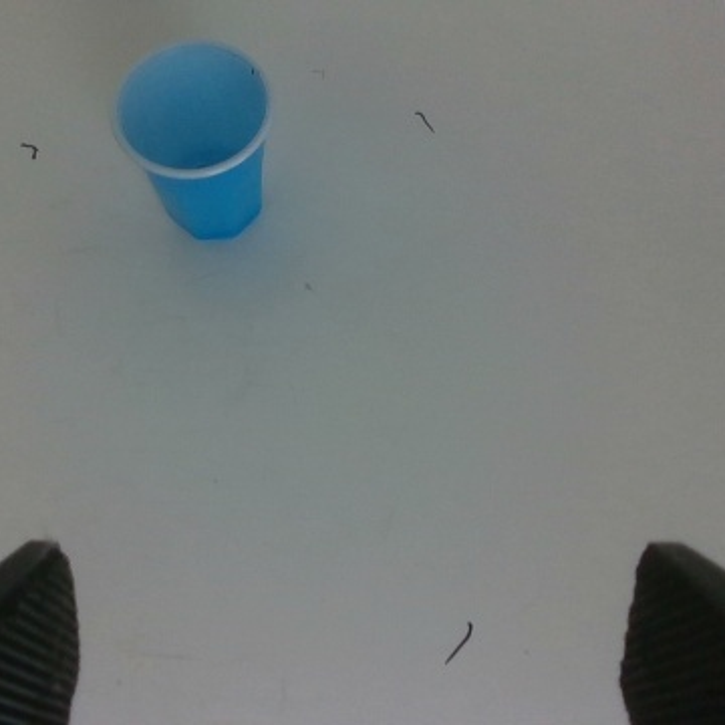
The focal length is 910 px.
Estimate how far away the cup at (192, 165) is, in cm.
43.8
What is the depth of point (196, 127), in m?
0.46
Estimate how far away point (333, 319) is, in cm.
46.3
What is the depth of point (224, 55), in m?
0.42
